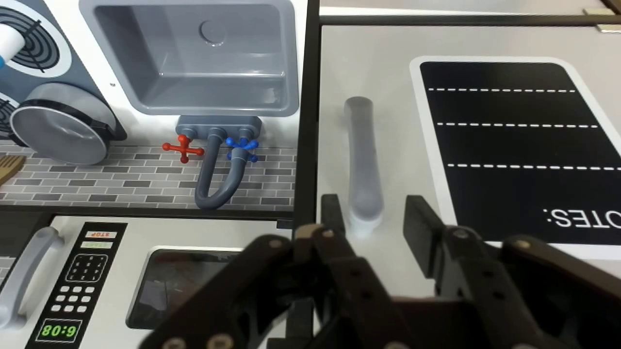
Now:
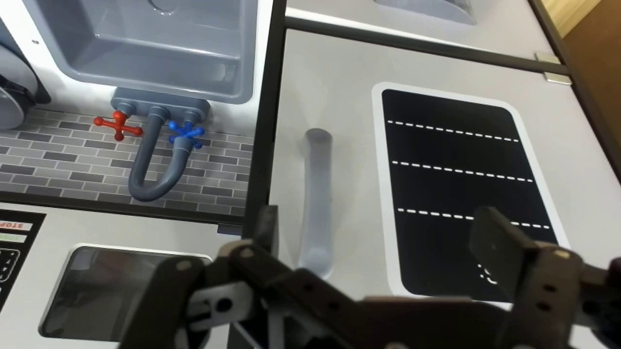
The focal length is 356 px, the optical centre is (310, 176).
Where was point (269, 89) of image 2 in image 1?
[310, 76]
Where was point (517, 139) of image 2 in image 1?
[574, 90]
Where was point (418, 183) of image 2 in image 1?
[467, 140]
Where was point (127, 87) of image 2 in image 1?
[188, 114]
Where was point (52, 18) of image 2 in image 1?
[124, 61]
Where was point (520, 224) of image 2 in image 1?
[588, 168]
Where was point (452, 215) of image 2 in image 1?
[508, 166]
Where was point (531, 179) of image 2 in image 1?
[596, 125]
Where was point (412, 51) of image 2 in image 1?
[447, 26]
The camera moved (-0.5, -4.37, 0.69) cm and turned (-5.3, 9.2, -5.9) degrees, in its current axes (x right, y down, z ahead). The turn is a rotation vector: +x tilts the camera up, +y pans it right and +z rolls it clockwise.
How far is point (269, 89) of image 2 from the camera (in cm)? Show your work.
Match in image 1: (310, 76)
Lens distortion: small
With the camera's turn undone = (310, 76) rotated by (5.3, -9.2, 5.9) degrees = (264, 36)
Disparity in y = 36 - 89 = -53 px
Pixels from centre = 36 - 176 = -140 px
Depth = (focal length · move down - pixels from centre · move ahead) / disparity = (356 · (-4.37) - (-140) · 0.69) / (-53) = (-1555.72 - (-96.6)) / (-53) = -1459.12 / (-53) = 27.5 cm
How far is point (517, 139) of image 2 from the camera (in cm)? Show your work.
Match in image 1: (574, 90)
Lens distortion: small
With the camera's turn undone = (574, 90) rotated by (5.3, -9.2, 5.9) degrees = (507, 88)
Disparity in y = 88 - 139 = -51 px
Pixels from centre = 88 - 176 = -88 px
Depth = (focal length · move down - pixels from centre · move ahead) / disparity = (356 · (-4.37) - (-88) · 0.69) / (-51) = (-1555.72 - (-60.72)) / (-51) = -1495 / (-51) = 29.3 cm
